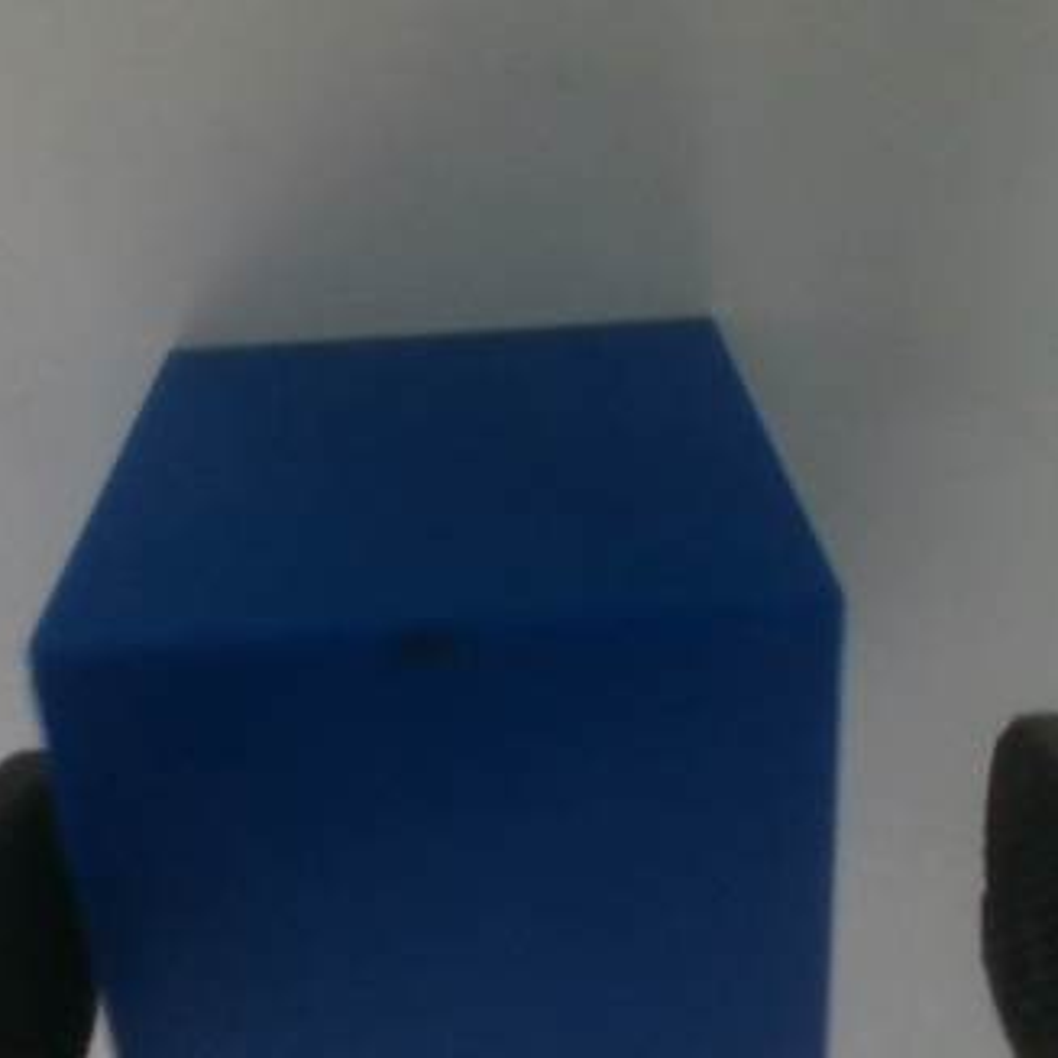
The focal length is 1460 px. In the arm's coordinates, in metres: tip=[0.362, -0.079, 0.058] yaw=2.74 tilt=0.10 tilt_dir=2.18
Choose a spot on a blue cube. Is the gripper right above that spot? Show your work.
Blue cube: pixel (438, 671)
Where the gripper would land: (551, 855)
Error right in the picture ≈ -0.009 m
Error up in the picture ≈ 0.027 m
Picture right, in the arm's axes = (cos(yaw), sin(yaw)) = (cos(2.74), sin(2.74)) = (-0.920, 0.391)
Picture up, in the arm's axes = (-sin(yaw), cos(yaw)) = (-0.391, -0.920)
Move = error right * picture right + error up * picture up = -0.009 * (-0.920, 0.391) + 0.027 * (-0.391, -0.920) = (-0.002, -0.028) m
Goal = tip + move = (0.362, -0.079) + (-0.002, -0.028) = (0.360, -0.107) m
Length of the move = sqrt((-0.002)^2 + (-0.028)^2) = 0.028 m
Lined up (within 0.02 m)? 0.028 >= 0.02, so no
